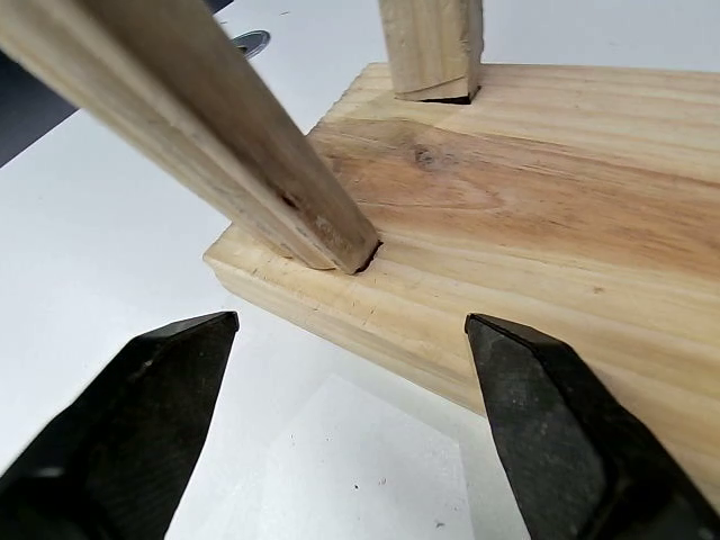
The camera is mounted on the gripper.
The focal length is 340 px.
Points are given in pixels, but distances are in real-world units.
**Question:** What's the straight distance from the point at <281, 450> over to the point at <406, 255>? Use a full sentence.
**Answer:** The estimated distance from the point at <406, 255> to the point at <281, 450> is 84 mm.

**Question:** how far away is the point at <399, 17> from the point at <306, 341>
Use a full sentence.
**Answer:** The estimated distance from the point at <399, 17> to the point at <306, 341> is 138 mm.

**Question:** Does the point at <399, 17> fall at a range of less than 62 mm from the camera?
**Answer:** No.

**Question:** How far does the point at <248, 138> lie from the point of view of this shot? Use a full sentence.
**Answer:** The distance from the camera to the point at <248, 138> is 78 mm.

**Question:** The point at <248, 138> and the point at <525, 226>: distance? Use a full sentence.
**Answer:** A string stretched from the point at <248, 138> to the point at <525, 226> would measure 91 mm.

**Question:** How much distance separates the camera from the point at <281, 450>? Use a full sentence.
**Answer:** From the viewpoint of this photo, the point at <281, 450> is 124 mm away.

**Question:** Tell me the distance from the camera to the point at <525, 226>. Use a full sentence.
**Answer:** Seen from the camera, the point at <525, 226> lies at a depth of 116 mm.

